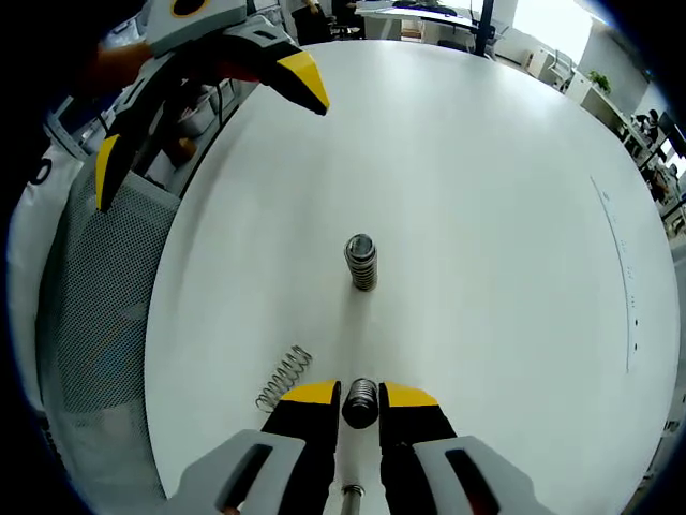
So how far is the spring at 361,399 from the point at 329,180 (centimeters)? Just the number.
17
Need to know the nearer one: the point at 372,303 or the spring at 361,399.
spring at 361,399
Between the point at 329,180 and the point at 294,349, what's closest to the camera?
point at 294,349
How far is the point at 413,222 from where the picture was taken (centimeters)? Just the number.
17
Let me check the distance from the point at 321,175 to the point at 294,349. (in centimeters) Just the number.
15
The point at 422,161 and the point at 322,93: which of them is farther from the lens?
point at 422,161
